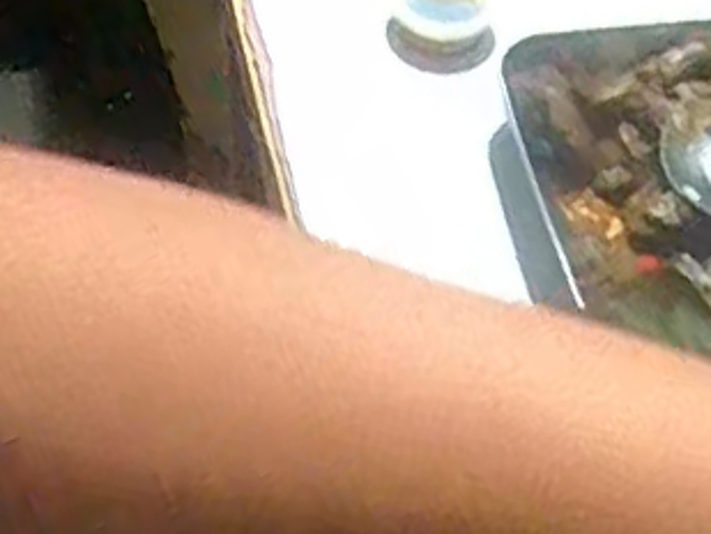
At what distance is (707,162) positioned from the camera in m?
0.585

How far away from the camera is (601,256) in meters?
0.563

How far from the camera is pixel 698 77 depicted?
0.629m

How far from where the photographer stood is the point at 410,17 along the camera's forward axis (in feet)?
2.165

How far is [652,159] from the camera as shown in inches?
23.92

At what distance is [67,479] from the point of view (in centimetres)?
26.9

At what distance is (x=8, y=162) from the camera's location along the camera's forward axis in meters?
0.284

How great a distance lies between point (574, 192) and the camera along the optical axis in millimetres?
615

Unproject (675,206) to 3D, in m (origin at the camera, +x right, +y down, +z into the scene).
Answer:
(0.147, -0.028, 0.586)

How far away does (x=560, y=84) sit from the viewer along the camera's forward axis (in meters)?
0.615
